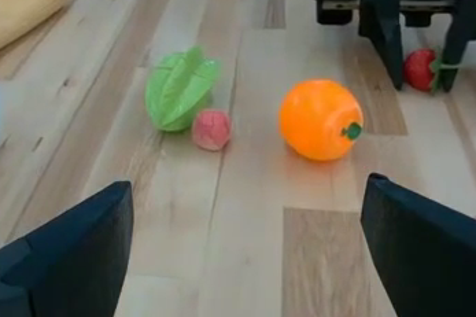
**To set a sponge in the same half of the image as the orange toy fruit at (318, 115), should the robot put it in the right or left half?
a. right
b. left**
a. right

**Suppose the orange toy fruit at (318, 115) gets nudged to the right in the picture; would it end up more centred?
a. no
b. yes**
a. no

